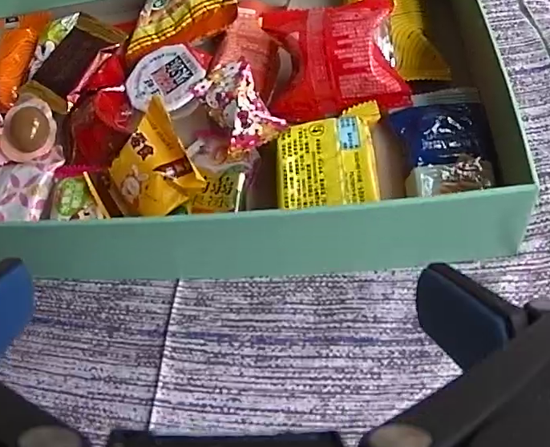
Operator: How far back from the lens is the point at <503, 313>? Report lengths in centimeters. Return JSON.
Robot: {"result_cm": 9.4}
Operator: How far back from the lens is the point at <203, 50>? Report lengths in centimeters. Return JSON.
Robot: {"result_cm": 34.7}
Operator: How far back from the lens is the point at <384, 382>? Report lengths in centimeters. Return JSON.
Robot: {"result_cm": 26.0}
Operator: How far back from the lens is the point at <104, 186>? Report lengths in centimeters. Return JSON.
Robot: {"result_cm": 32.3}
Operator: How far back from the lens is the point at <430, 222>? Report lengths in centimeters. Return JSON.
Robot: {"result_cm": 25.2}
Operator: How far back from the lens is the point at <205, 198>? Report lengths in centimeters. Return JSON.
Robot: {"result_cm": 31.4}
